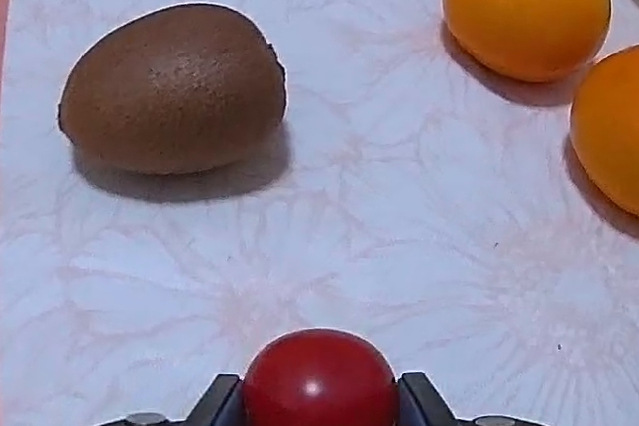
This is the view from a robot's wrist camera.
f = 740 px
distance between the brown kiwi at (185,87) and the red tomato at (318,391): 90 millimeters
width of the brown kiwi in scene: 62 millimeters
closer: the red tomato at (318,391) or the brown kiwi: the red tomato
